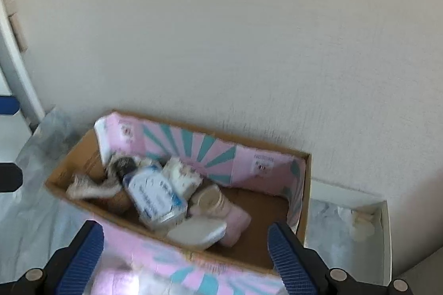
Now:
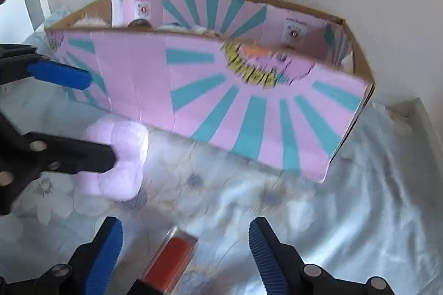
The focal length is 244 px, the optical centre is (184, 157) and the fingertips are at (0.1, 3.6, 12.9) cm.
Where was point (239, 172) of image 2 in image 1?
out of view
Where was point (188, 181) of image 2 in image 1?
out of view
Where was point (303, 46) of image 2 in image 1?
[270, 175]
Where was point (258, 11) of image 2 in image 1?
[228, 150]
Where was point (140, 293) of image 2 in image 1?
out of view
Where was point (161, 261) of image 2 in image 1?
out of view
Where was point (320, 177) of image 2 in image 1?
out of view
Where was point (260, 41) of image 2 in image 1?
[230, 175]
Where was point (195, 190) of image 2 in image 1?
out of view
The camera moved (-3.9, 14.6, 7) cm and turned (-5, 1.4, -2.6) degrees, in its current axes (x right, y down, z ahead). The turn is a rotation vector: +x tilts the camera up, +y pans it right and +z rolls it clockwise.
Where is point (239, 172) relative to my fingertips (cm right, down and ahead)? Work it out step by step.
Match in image 1: out of view, so can't triangulate
Depth ~ 20.5 cm
Right of the camera ~ 4.8 cm
Down from the camera ~ 1.3 cm
From the fingertips = (right, down, depth) - fingertips = (4.8, 1.3, 20.5) - (0.1, 3.6, 12.9) = (4.7, -2.3, 7.6) cm
Between the fingers? no
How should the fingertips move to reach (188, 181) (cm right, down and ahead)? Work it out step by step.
Match in image 1: out of view, so can't triangulate
Depth ~ 20.3 cm
Right of the camera = (x - centre x) * depth / focal length = (188 - 184) * 20.3 / 244 = 0.3 cm
Down from the camera = (y - centre y) * depth / focal length = (181 - 157) * 20.3 / 244 = 2.0 cm
From the fingertips = (right, down, depth) - fingertips = (0.3, 2.0, 20.3) - (0.1, 3.6, 12.9) = (0.2, -1.6, 7.4) cm
Between the fingers? no
